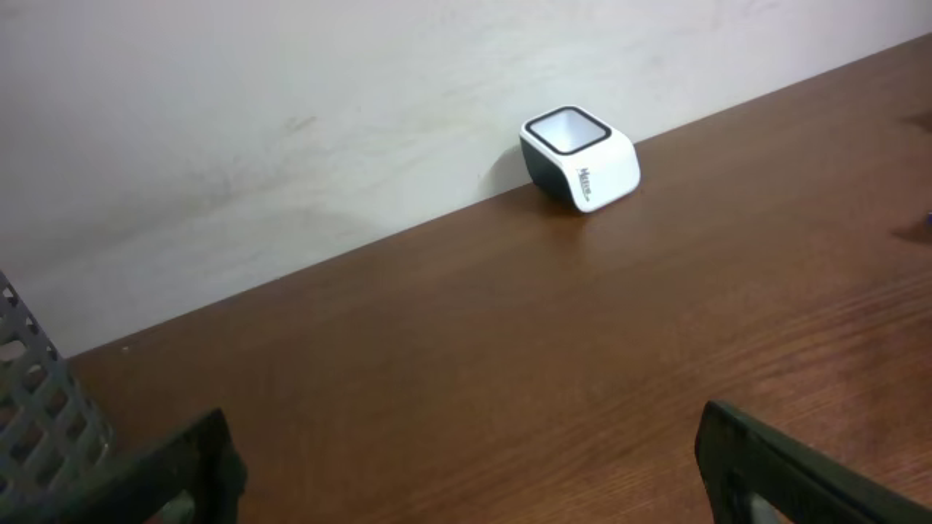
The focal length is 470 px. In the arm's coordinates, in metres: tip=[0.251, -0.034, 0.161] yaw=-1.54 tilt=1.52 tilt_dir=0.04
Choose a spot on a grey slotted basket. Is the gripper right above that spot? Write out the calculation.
Grey slotted basket: pixel (56, 434)
Spot straight below the gripper: below the picture
Offset right in the picture ≈ -0.303 m
Offset up in the picture ≈ 0.144 m
Picture right, in the arm's axes = (cos(yaw), sin(yaw)) = (cos(-1.54), sin(-1.54)) = (0.031, -1.000)
Picture up, in the arm's axes = (-sin(yaw), cos(yaw)) = (1.000, 0.031)
Move = offset right × picture right + offset up × picture up = -0.303 × (0.031, -1.000) + 0.144 × (1.000, 0.031) = (0.135, 0.307) m
Goal = tip + move = (0.251, -0.034) + (0.135, 0.307) = (0.386, 0.273) m
Length of the move = √(0.135² + 0.307²) = 0.335 m
Lined up (within 0.02 m)? 0.335 ≥ 0.02, so no
